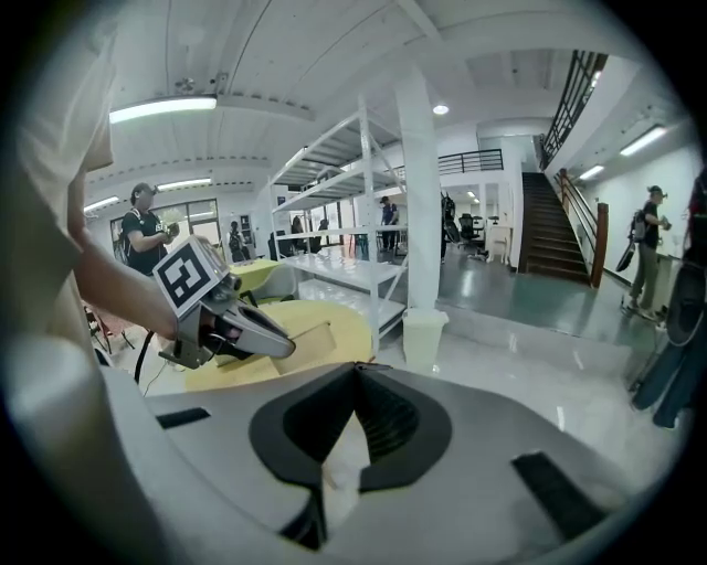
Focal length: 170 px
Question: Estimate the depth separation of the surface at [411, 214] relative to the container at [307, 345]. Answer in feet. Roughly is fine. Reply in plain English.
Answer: Along the optical axis, the surface at [411, 214] is offset behind the container at [307, 345] by 4 feet.

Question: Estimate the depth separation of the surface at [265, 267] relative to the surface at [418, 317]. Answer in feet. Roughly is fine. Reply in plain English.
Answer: Along the optical axis, the surface at [265, 267] is offset behind the surface at [418, 317] by 1 foot.

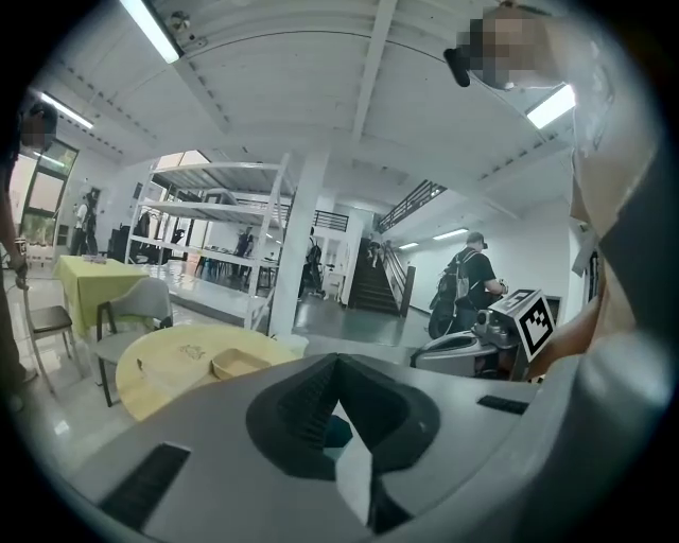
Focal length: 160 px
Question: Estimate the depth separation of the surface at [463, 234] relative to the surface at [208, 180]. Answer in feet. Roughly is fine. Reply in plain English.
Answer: Along the optical axis, the surface at [463, 234] is offset behind the surface at [208, 180] by 7 feet.

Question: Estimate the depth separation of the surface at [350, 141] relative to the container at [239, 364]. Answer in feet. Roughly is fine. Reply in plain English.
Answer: Along the optical axis, the surface at [350, 141] is offset behind the container at [239, 364] by 4 feet.

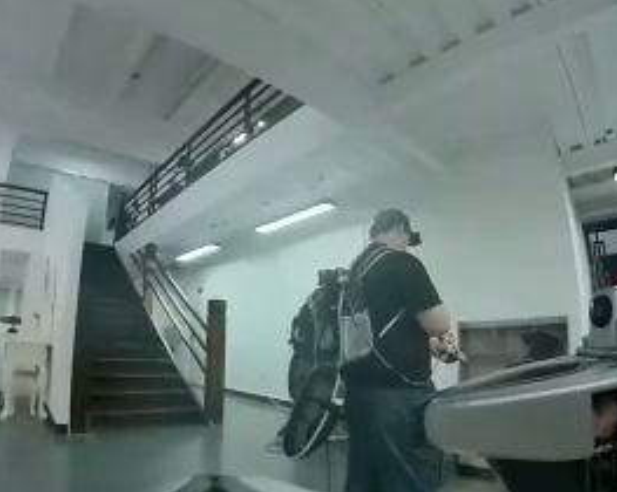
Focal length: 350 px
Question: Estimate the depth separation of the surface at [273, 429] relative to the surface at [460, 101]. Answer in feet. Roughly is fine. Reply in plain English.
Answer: Along the optical axis, the surface at [273, 429] is offset behind the surface at [460, 101] by 2 feet.

